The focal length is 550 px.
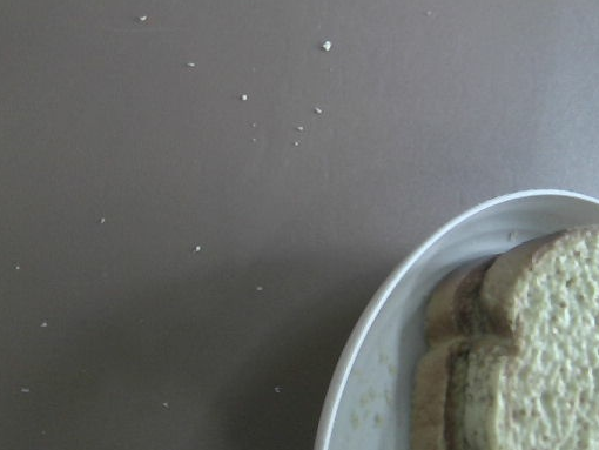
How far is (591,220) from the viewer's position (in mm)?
226

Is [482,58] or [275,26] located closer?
[275,26]

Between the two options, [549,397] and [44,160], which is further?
[44,160]

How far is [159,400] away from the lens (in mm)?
214

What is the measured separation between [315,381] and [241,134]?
0.368 feet

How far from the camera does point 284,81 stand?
250 mm

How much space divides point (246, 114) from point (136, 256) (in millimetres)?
78

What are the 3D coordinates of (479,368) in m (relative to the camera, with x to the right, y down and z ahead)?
(0.056, 0.044, 0.172)

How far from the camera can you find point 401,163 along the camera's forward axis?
267 mm

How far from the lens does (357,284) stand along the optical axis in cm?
25.0

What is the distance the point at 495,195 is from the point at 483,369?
0.443ft

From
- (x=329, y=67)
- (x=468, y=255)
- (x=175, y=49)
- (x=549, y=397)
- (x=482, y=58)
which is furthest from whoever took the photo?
(x=482, y=58)

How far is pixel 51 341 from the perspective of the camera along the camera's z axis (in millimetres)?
203

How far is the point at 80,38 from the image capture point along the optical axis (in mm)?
220

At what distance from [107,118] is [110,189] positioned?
0.098ft

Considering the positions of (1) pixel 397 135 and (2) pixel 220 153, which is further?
(1) pixel 397 135

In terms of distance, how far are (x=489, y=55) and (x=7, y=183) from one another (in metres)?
0.242

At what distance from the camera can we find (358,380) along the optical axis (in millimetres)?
179

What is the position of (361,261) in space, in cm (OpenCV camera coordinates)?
(2.8, 1.7, 25.3)

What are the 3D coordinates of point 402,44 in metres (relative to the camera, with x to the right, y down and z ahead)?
(0.051, -0.091, 0.275)

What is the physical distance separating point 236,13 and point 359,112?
73mm

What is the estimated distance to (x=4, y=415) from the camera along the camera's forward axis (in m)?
0.194

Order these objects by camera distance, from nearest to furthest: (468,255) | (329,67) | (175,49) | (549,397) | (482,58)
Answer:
(549,397) → (468,255) → (175,49) → (329,67) → (482,58)
